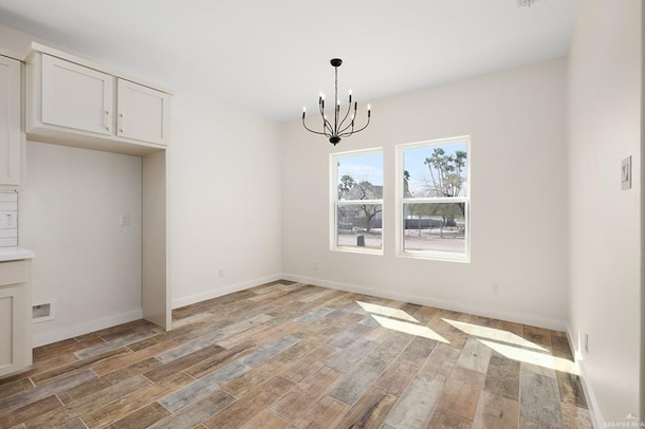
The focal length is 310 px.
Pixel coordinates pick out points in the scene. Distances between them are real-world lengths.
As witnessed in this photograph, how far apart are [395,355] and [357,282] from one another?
1.98 meters

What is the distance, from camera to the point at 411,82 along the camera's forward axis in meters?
3.75

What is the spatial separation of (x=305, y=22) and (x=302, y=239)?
3346mm

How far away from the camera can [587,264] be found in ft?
6.88

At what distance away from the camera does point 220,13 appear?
2459mm

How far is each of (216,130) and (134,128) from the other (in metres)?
1.52

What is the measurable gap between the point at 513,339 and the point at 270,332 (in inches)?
93.2

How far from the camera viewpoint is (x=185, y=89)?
13.1 ft

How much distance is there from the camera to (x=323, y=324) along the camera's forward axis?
11.0ft

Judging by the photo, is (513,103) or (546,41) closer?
(546,41)

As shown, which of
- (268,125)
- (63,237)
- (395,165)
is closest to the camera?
(63,237)

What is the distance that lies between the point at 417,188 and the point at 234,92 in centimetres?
276

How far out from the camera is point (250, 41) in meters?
2.85

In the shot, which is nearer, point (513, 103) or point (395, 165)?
point (513, 103)

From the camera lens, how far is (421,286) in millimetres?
4030

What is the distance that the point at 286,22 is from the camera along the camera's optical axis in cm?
256

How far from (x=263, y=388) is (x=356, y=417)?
694 millimetres

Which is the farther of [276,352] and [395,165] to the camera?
[395,165]

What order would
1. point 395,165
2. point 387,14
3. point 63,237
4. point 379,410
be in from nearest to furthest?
point 379,410 → point 387,14 → point 63,237 → point 395,165

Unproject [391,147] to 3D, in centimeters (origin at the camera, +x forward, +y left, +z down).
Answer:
(426, -95, -93)

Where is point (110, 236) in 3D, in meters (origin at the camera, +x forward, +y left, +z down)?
(3.37, 2.29, 0.23)

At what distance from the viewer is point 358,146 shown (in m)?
4.58

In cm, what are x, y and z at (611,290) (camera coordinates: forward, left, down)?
(147, -139, 36)
